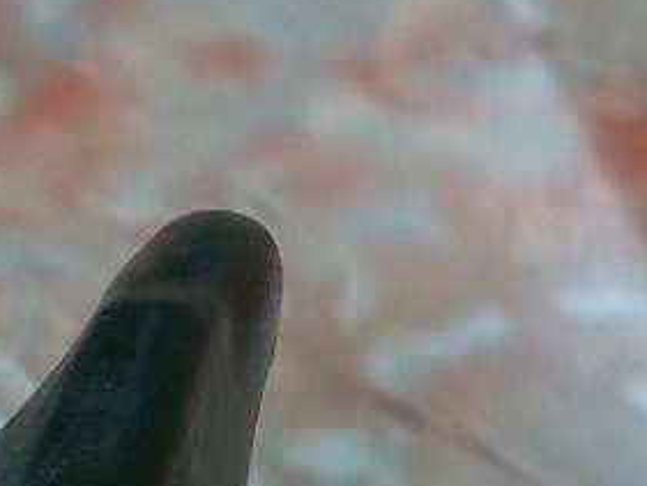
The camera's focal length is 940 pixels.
**Question:** How far is pixel (201,127) from me, looking through this camera?
**Answer:** 28.2 centimetres

**Question:** Compute the norm of the vector from pixel (569,335) to pixel (629,365).
**Answer:** 1.6 centimetres

**Question:** Is pixel (90,371) farther from the camera than pixel (560,109), or is it the other way around?
**Answer:** pixel (560,109)

**Question:** is pixel (629,365) further away than 30 centimetres from cam
Answer yes or no.
**Answer:** no

**Question:** Tell me whether pixel (505,14) is closer to the camera than pixel (480,284). Answer yes or no.
**Answer:** no

